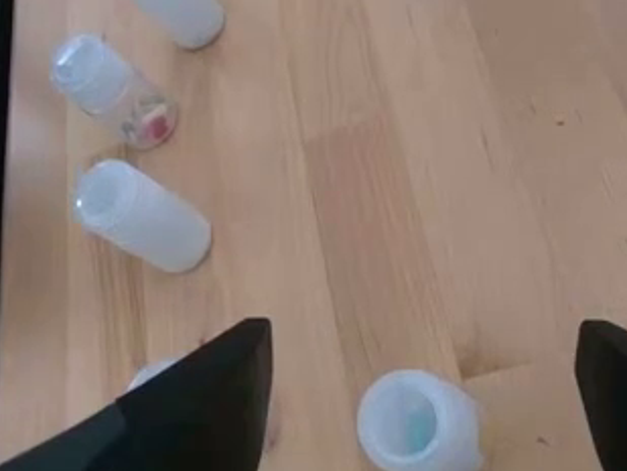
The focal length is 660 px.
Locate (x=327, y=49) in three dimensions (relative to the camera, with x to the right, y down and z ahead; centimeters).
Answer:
(0.8, -9.5, 33.9)

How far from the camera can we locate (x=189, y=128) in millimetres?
358

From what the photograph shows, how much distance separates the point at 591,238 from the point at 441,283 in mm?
62

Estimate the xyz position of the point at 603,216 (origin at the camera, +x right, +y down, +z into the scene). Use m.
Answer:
(0.115, -0.008, 0.252)

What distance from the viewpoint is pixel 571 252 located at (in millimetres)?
253

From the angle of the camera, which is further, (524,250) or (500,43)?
(500,43)

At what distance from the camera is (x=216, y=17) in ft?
1.205

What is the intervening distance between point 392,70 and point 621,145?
0.373ft

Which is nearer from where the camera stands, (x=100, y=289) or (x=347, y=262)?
(x=347, y=262)

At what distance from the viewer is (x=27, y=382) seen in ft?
1.127

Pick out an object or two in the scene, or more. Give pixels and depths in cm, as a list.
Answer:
- pale bottle (419, 425): 19.9 cm

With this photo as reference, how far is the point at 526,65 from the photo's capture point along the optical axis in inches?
11.39

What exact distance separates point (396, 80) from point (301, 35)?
65 mm

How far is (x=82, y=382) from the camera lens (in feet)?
1.078

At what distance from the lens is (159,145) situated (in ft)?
1.189

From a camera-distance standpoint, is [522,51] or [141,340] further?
[141,340]

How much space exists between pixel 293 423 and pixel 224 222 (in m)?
0.105

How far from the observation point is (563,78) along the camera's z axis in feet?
0.919
